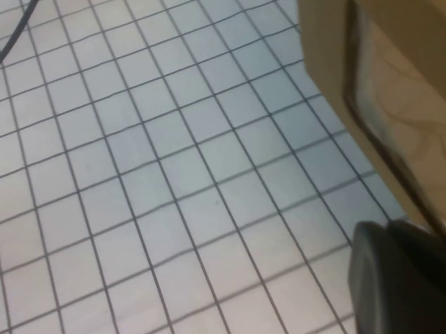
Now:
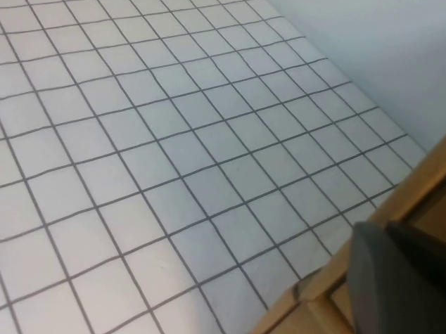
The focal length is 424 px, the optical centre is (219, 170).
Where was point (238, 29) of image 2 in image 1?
out of view
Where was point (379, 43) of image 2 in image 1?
out of view
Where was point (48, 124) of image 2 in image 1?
out of view
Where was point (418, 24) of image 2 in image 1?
out of view
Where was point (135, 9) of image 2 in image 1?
out of view
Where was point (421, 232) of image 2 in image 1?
on the gripper
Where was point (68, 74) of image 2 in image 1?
out of view
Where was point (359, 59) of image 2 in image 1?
out of view
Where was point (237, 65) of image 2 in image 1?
out of view
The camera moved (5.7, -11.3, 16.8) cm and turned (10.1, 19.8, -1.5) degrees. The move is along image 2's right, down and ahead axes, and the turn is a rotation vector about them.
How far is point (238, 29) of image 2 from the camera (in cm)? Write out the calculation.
Match in image 1: out of view, so can't triangulate
Estimated depth ≈ 61.4 cm
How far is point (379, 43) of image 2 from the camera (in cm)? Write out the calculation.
Match in image 1: out of view, so can't triangulate
Estimated depth ≈ 54.6 cm
